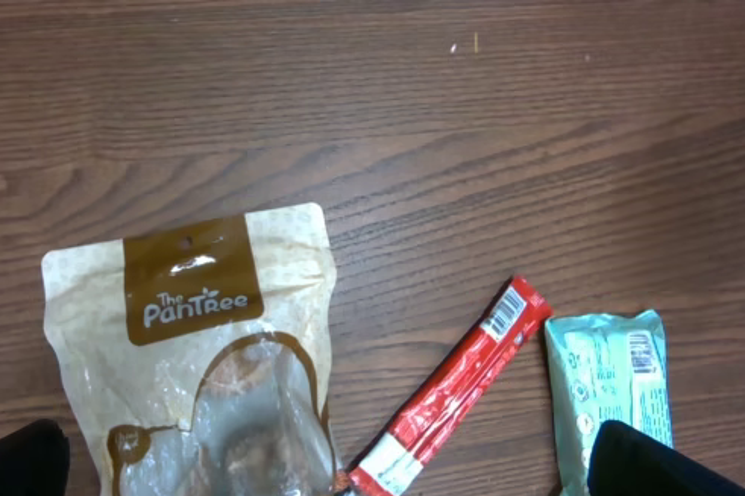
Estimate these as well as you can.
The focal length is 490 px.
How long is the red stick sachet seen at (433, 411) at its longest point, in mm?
Looks like 157 mm.
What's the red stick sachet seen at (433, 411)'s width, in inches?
Best guess: 1.2 in.
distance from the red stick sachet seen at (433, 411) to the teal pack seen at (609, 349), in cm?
Roughly 11.5 cm in a straight line.
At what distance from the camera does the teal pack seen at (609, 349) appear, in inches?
The depth is 11.7 in.
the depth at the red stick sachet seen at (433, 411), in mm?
287 mm or so.
